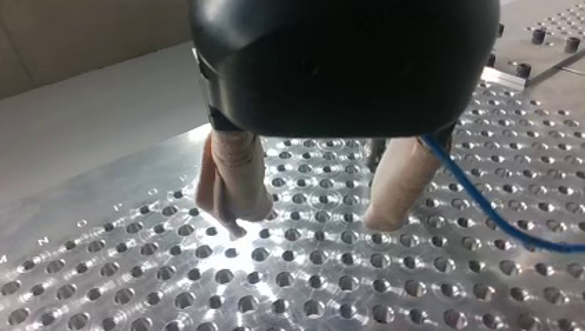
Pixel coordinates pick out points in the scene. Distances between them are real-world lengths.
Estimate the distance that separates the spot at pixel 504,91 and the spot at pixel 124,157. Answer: about 10.9 inches
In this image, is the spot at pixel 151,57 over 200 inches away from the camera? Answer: nope
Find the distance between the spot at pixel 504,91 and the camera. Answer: about 12.5 inches
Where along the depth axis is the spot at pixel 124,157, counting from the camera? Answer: about 11.0 inches
